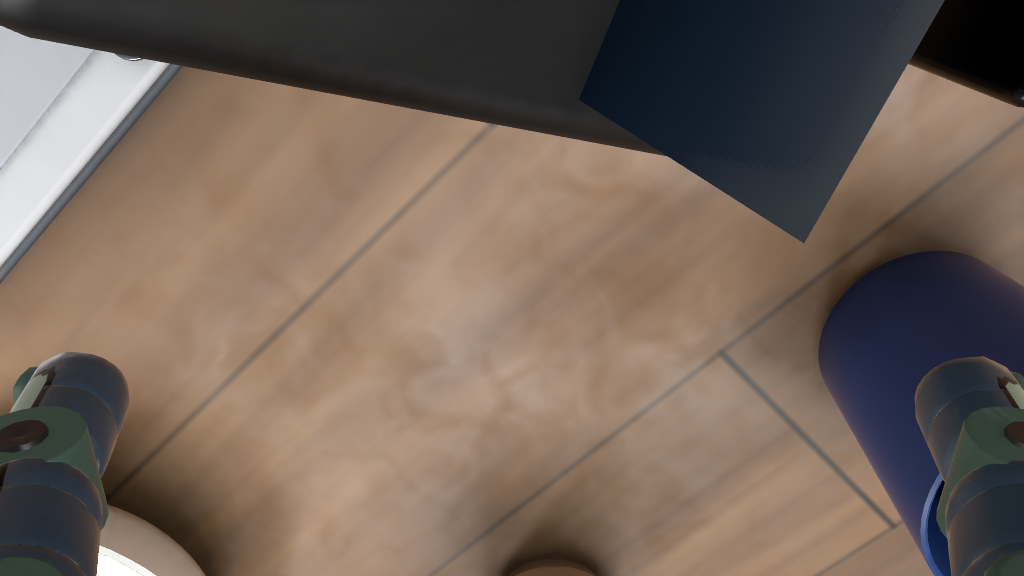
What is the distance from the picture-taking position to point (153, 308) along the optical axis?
12.35 inches

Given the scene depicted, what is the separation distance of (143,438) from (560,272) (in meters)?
0.190

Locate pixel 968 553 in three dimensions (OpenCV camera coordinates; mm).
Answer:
(38, 22, 66)

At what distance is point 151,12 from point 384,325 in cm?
26.1

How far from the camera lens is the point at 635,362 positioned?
0.328 m

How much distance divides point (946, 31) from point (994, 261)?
0.785ft

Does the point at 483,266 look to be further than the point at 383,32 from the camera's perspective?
Yes

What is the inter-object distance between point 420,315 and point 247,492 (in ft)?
0.387

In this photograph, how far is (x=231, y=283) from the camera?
0.310 meters

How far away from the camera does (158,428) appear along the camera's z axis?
0.338 metres

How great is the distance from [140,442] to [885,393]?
0.957ft

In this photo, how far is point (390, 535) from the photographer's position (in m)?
0.365

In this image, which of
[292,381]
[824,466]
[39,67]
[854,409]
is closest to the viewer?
[39,67]

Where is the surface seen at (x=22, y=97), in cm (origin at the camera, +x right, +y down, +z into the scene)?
(-15.8, -6.1, 26.0)

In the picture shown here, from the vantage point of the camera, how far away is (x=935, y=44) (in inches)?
4.37

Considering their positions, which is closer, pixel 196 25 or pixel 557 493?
pixel 196 25

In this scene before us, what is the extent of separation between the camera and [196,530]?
362 mm

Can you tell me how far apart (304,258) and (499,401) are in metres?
0.098

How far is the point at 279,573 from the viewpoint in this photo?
37.4 cm

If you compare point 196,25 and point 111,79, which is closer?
point 196,25

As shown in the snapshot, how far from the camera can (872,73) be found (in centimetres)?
6.6

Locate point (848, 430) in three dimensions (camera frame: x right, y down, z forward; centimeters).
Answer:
(14.4, 6.1, 34.4)

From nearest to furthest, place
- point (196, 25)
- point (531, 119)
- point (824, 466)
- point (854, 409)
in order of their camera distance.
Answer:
point (196, 25) → point (531, 119) → point (854, 409) → point (824, 466)
